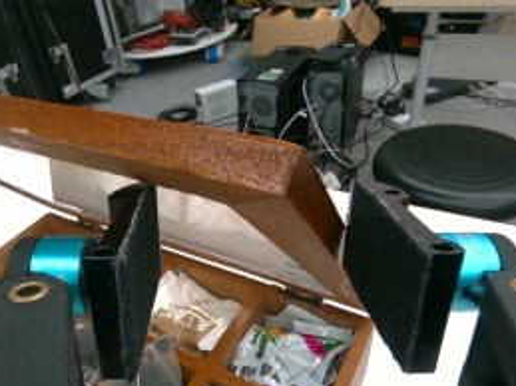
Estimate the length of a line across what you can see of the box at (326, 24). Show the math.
True span: about 66.6 cm
Edge pixels: (253, 32), (378, 20)
Span in the image = sqrt((378 - 253)^2 + (32 - 20)^2) = 126 px
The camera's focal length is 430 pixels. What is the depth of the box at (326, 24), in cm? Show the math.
Depth = focal length * true span / span in the image = 430 * 66.6 / 126 = 227.3 cm
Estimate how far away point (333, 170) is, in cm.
158.8
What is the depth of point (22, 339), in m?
0.06
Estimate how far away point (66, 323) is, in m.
0.06
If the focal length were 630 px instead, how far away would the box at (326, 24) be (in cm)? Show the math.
Depth = focal length * true span / span in the image = 630 * 66.6 / 126 = 333.0 cm
